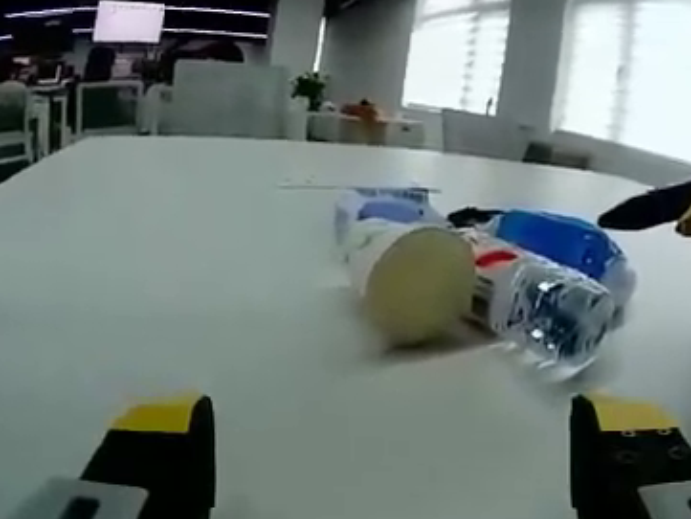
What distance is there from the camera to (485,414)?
19.3 centimetres

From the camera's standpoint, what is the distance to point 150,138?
1.01 m

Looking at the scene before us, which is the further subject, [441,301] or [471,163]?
[471,163]

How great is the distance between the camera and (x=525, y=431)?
0.586 ft

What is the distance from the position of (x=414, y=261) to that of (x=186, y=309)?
0.16 meters

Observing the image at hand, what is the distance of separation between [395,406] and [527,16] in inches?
137.84

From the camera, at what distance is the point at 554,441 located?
0.17m

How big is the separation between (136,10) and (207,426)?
374.3cm

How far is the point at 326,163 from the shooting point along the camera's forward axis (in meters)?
0.87

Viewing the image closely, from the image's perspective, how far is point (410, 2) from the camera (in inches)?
166.51

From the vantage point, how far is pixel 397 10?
4.51 meters

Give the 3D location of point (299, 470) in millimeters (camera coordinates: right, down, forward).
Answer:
(-22, 89, 156)

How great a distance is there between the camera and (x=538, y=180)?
0.98 m

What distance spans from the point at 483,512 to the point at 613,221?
0.784 ft

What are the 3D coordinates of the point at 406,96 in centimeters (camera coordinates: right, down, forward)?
(69.0, -190.0, 444.9)

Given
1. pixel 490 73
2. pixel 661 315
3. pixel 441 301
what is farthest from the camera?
pixel 490 73

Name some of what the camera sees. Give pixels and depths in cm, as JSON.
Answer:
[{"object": "white table", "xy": [83, 282], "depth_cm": 27.0}]

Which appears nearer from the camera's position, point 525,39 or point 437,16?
point 525,39
